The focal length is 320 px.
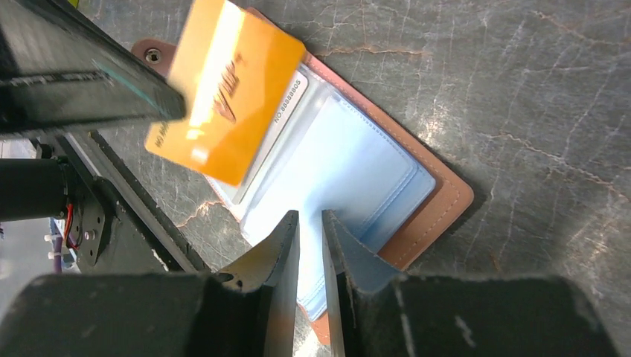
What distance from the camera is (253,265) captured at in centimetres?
8.3

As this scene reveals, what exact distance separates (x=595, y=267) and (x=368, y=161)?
84 mm

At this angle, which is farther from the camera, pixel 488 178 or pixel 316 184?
pixel 316 184

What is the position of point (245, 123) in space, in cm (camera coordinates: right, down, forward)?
(-3.5, -2.9, 16.6)

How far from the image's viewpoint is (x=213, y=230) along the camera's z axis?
21.5cm

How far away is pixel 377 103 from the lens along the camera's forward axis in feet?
0.470

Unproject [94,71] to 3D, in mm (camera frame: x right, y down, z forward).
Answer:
(-98, -49, 143)

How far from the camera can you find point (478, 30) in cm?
11.8

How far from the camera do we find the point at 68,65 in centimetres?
14.0

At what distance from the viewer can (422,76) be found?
13.1cm

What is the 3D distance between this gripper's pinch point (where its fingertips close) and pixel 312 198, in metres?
0.012

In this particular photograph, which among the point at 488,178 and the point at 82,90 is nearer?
the point at 488,178

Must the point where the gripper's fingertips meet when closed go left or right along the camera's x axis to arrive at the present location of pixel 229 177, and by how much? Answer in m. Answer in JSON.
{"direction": "left", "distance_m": 0.046}

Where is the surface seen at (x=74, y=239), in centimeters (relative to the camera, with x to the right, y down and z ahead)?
(-25.7, 6.4, 34.1)

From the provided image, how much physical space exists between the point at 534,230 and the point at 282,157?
4.44 inches

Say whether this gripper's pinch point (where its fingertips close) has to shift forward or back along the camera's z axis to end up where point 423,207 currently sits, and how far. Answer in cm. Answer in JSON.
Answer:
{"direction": "back", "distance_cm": 2.1}

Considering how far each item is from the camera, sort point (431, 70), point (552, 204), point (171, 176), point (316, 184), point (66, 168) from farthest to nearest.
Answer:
point (66, 168)
point (171, 176)
point (316, 184)
point (431, 70)
point (552, 204)

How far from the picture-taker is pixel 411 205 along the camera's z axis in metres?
0.130

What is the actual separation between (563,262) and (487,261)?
2.3 cm

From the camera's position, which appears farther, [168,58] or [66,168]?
[66,168]

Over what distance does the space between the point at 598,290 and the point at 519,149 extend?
0.051m

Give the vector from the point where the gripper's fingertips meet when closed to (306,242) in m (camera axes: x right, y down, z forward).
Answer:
(-0.003, 0.015, 0.012)

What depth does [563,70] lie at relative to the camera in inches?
4.10

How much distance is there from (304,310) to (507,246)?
0.100 metres

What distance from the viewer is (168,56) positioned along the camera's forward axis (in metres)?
0.165

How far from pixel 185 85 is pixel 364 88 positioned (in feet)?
0.284

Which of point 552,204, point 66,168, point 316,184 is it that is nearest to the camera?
point 552,204
